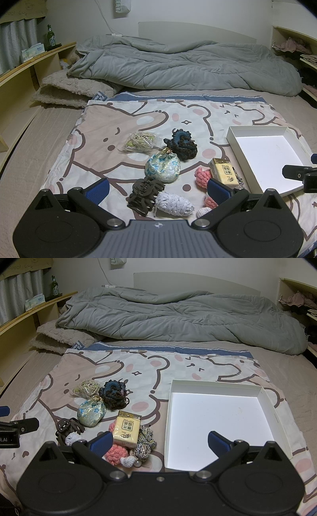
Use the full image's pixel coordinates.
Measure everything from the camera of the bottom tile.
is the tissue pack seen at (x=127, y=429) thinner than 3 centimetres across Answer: No
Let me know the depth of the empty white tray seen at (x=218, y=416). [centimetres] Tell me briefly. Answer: The depth of the empty white tray seen at (x=218, y=416) is 39.4 centimetres.
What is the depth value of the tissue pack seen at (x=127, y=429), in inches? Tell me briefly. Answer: Measured from the camera, the tissue pack seen at (x=127, y=429) is 11.7 inches away.
